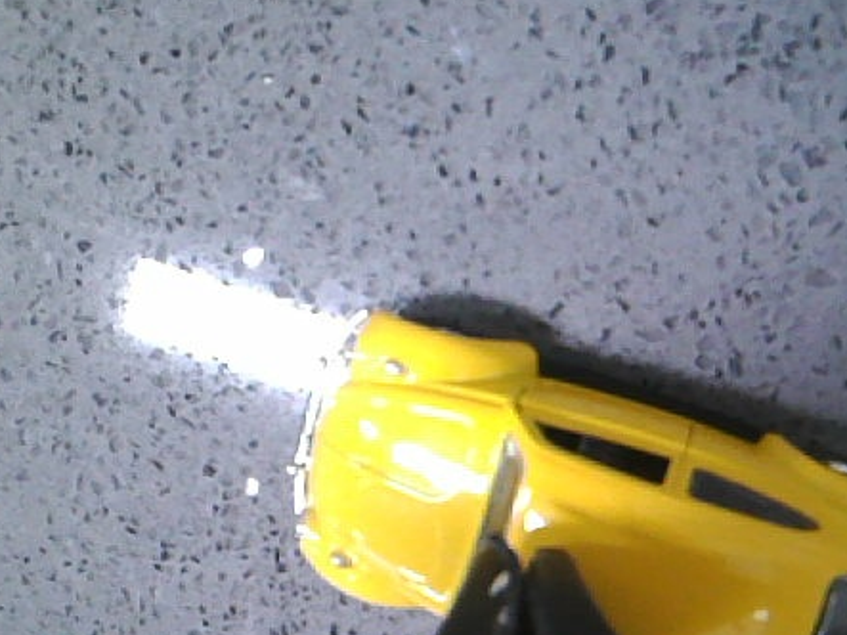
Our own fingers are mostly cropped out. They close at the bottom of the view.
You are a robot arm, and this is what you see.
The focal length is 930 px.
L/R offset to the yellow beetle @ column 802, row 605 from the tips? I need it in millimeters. right by 35 mm
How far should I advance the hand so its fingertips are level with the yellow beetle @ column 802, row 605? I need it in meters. 0.007 m
